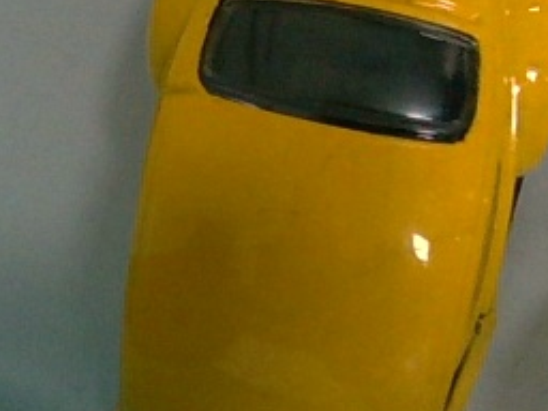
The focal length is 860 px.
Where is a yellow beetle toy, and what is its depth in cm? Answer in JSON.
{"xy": [349, 221], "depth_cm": 7.9}
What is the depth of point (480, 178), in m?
0.079
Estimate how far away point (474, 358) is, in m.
0.089
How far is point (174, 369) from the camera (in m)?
0.087
